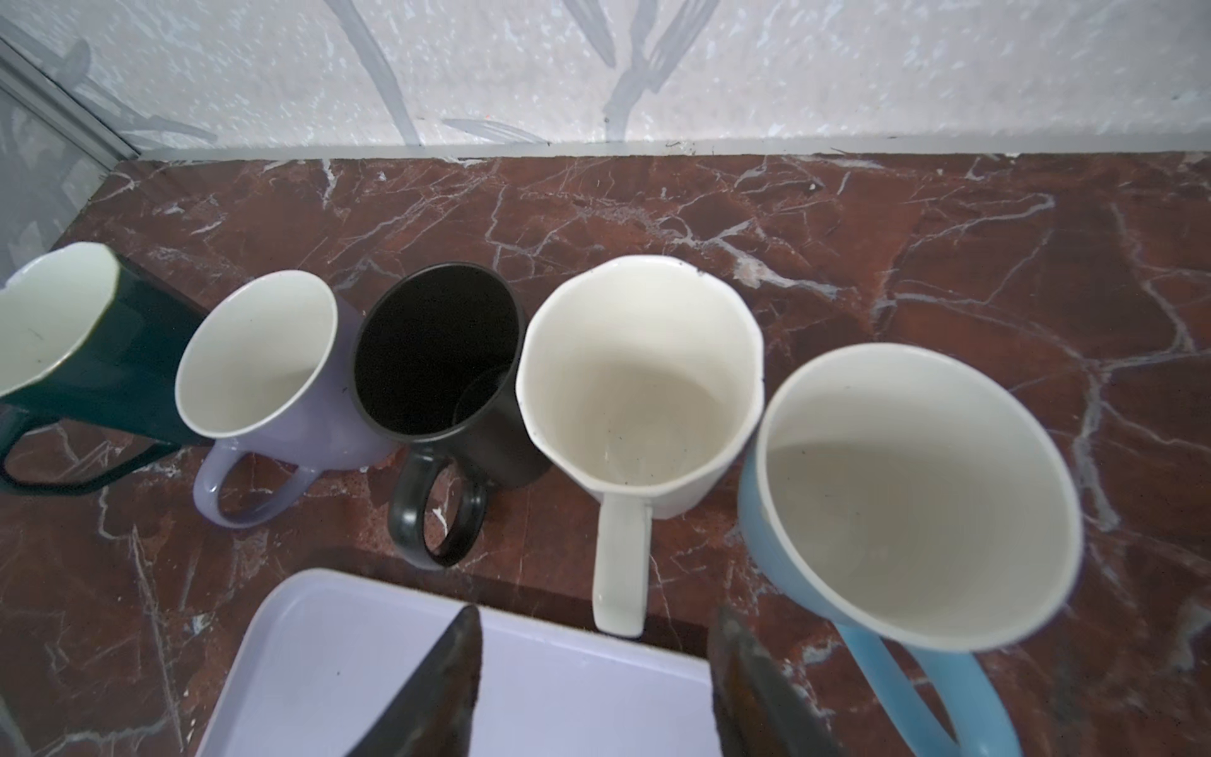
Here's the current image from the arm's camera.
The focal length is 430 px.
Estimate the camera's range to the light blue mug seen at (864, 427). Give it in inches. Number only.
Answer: 6.5
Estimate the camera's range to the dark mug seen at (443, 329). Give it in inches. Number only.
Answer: 8.9
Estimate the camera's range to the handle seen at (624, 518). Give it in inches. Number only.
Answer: 5.4
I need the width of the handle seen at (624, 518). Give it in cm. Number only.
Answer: 1.7
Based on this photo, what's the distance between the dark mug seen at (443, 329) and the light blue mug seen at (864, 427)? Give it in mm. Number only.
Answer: 199
